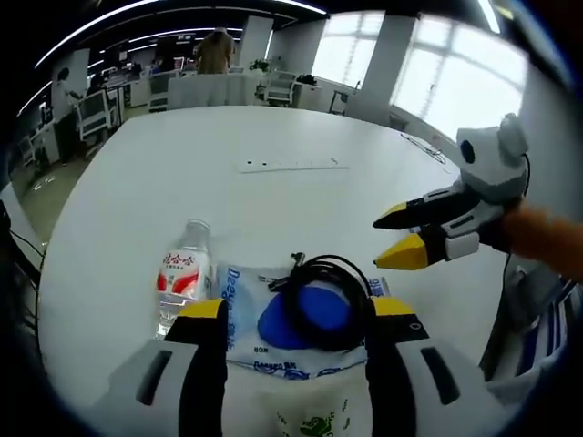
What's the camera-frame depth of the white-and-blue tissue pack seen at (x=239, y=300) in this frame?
About 0.181 meters.

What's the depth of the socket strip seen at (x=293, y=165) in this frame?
About 0.434 meters.

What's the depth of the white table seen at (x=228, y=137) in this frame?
About 0.483 meters.

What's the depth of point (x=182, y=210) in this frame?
About 0.263 meters.

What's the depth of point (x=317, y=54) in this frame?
About 3.213 meters.

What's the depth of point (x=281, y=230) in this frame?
About 0.282 meters.

